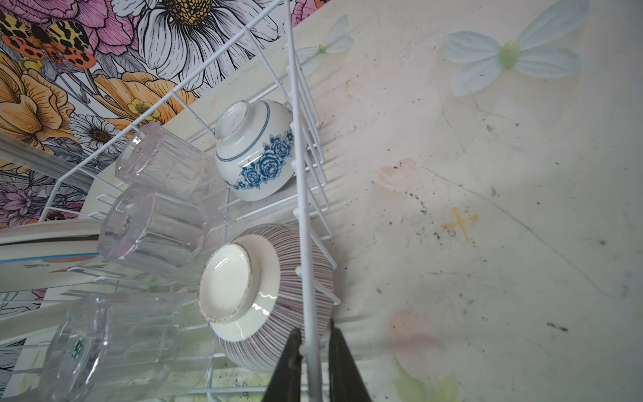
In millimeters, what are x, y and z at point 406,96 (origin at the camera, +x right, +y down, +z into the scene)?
(96, -114, 237)

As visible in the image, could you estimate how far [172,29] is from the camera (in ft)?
1.379

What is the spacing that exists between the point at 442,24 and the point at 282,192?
24.9 centimetres

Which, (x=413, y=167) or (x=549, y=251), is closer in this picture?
(x=549, y=251)

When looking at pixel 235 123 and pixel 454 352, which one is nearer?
pixel 454 352

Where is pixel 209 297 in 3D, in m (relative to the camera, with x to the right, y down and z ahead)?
(-0.070, 0.052, 0.150)

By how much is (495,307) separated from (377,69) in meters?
0.258

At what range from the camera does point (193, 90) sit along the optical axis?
52.1 cm

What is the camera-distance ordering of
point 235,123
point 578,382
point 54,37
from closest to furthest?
point 578,382 → point 235,123 → point 54,37

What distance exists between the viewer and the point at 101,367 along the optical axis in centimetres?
16.8

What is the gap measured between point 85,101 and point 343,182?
0.658 metres

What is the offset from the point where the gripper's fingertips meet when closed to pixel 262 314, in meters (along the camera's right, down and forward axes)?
(-0.032, 0.009, 0.047)

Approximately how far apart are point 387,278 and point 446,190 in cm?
8.3

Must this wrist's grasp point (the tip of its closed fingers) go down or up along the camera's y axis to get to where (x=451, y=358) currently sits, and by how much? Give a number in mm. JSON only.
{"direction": "down", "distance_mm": 38}

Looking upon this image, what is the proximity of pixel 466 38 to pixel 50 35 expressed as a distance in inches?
26.56

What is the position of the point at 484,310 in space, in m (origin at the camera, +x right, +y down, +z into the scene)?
(0.111, 0.059, 0.147)

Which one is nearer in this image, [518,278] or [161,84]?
[518,278]

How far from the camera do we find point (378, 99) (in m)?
0.254

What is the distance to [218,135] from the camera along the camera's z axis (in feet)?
0.770

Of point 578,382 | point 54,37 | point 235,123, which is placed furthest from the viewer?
point 54,37

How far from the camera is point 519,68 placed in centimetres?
19.1

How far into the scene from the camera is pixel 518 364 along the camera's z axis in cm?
13.1

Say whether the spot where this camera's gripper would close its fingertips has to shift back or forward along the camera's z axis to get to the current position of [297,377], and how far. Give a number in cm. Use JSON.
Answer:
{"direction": "back", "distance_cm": 2.5}

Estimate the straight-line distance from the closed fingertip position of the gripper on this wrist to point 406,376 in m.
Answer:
0.103

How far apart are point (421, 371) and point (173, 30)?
23.72 inches

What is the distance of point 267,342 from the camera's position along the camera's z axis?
0.461 feet

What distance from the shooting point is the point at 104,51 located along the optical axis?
0.440 m
